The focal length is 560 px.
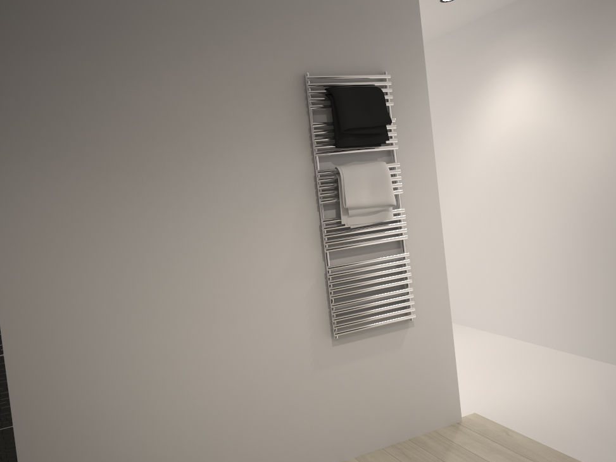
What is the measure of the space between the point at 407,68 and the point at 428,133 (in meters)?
0.36

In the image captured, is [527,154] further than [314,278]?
Yes

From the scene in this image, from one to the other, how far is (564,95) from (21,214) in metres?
3.34

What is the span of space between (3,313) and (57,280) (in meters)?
0.23

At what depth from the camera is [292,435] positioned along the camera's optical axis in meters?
2.69

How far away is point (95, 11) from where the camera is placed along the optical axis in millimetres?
2275

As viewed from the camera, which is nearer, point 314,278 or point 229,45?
point 229,45

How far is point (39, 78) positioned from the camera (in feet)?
7.20

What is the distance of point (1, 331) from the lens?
216 centimetres

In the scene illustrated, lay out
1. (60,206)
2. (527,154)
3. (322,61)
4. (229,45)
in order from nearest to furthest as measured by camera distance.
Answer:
(60,206) < (229,45) < (322,61) < (527,154)

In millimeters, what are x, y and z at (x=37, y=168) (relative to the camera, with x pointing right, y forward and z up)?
(-1068, 2201, 249)

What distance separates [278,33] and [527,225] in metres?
2.53

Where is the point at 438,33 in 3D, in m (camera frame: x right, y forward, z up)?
(1.10, 4.67, 1.66)

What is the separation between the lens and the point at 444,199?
5.01m

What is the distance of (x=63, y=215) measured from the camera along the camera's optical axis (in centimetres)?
225

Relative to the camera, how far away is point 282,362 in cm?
266

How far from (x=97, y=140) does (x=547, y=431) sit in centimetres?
257

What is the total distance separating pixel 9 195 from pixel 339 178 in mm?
1418

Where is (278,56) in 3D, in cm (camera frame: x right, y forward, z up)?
(-14, 261, 82)

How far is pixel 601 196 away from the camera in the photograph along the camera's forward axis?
360 centimetres

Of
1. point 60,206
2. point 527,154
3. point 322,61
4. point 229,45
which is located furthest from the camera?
point 527,154

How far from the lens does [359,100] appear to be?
267 centimetres

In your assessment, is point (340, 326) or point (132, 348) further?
point (340, 326)
